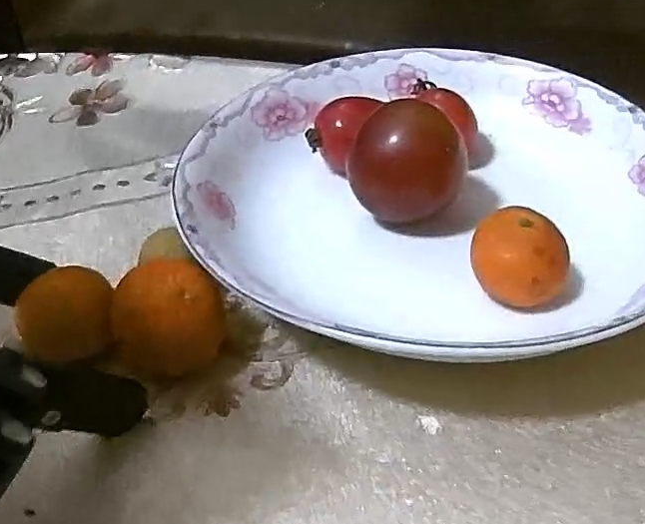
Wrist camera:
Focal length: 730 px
pixel column 533, row 466 or pixel column 228, row 138 nearer camera	pixel column 533, row 466
distance from camera to pixel column 416, row 208	24.6 centimetres
closest to lens, pixel column 104, row 521 or pixel column 121, row 288	pixel column 104, row 521
depth at pixel column 554, row 368	21.5 centimetres
lens-to-pixel column 636, row 434 distance	19.5 centimetres
point-to-point distance pixel column 228, row 138–pixel column 533, row 466	16.3 centimetres
